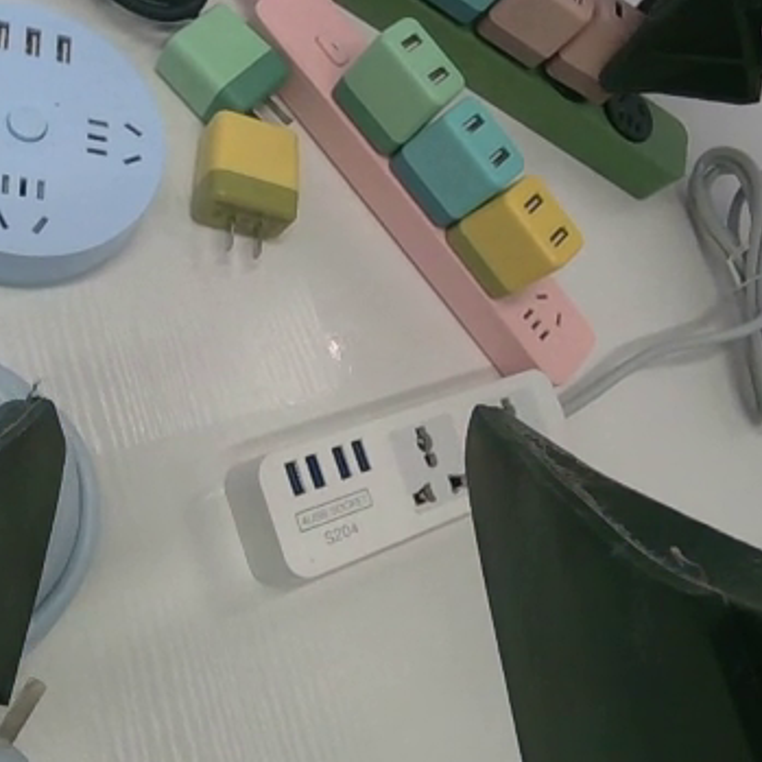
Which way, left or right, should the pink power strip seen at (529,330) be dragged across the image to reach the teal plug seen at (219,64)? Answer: left
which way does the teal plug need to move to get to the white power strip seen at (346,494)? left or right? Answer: right
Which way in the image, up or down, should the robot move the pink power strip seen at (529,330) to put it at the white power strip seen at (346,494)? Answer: down
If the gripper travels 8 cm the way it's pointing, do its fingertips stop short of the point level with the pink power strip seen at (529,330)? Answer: Yes
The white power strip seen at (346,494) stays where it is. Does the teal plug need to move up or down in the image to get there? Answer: down
